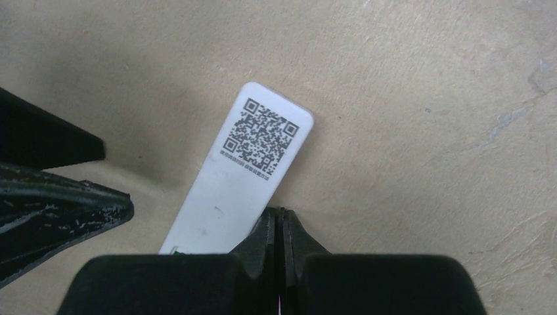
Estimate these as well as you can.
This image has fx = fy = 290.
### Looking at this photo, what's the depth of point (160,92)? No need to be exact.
147 millimeters

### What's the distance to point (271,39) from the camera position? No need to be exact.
137 millimeters

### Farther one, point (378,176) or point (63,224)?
point (378,176)

